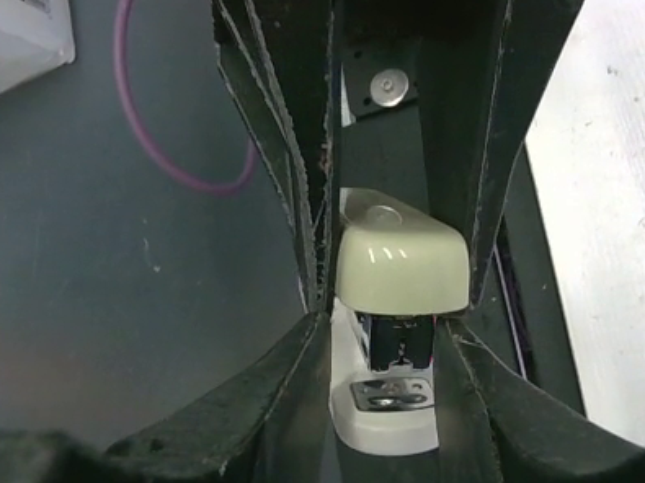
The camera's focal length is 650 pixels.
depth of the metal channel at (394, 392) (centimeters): 15
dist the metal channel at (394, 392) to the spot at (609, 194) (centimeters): 30
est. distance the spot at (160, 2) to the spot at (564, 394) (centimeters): 48
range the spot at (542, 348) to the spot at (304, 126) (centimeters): 31
